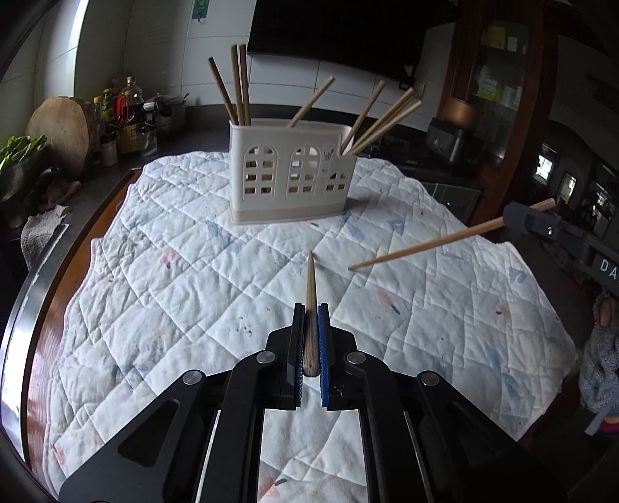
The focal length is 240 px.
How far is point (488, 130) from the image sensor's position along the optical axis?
3.213 feet

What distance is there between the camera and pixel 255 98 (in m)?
0.957

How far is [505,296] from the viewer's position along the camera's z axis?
0.294 metres

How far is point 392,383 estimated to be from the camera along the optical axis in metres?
0.064

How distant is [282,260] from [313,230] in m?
0.085

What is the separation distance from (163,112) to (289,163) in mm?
715

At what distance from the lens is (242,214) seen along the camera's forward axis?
33.2 centimetres

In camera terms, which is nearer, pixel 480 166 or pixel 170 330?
pixel 170 330

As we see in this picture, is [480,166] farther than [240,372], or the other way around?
[480,166]

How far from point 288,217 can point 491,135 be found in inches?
54.15

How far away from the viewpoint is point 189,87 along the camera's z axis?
2.654 ft

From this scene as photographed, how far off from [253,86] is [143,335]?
1135 millimetres

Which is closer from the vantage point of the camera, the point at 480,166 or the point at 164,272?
the point at 164,272

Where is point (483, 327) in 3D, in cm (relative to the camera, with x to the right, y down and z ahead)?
(22.6, 10.2, 24.3)

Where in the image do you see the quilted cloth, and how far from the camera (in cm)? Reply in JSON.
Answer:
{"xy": [162, 271], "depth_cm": 24.3}

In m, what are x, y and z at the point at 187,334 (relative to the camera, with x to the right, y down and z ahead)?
(-0.116, 0.079, 0.191)

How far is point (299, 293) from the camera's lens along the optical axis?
9.99 inches

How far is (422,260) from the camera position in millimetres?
337
